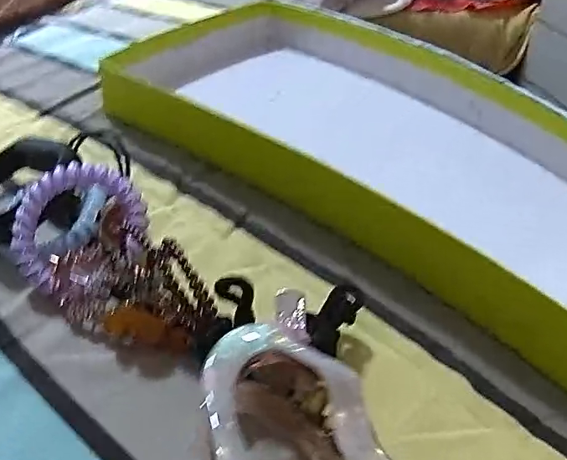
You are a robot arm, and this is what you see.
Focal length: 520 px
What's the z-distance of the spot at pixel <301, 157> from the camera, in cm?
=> Close to 20.6 cm.
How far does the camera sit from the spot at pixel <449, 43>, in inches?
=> Estimated at 36.3 in.
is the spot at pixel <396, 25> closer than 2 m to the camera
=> Yep
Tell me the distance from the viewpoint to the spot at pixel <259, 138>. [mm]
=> 215 mm.
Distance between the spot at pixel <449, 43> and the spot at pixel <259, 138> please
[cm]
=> About 85.0 cm.
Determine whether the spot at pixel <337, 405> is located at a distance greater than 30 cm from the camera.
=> Nope
